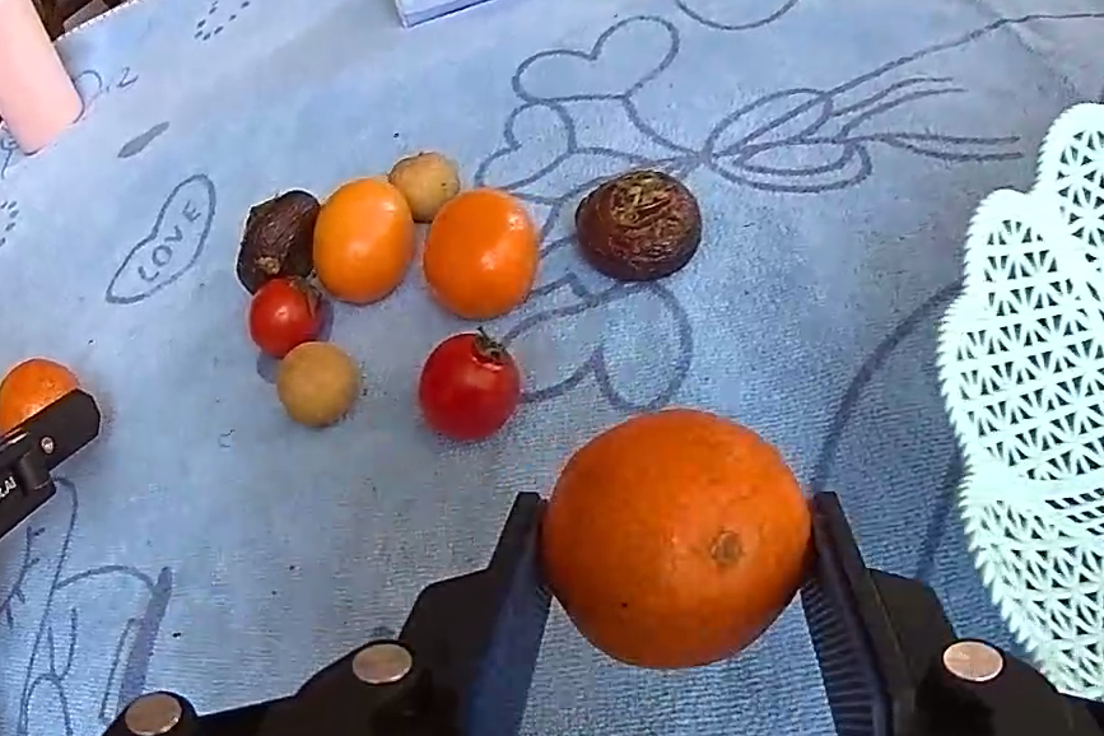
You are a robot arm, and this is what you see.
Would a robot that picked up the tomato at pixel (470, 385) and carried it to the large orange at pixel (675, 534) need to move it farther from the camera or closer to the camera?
closer
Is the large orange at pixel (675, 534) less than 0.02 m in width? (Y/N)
N
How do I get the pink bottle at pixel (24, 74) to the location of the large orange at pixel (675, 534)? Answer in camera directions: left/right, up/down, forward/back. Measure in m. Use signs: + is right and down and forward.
(0.47, 0.21, -0.31)
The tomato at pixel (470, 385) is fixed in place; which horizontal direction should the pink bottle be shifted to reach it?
right
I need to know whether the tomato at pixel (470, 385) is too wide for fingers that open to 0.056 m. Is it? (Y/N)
N
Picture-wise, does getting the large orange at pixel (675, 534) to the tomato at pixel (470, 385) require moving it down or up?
up
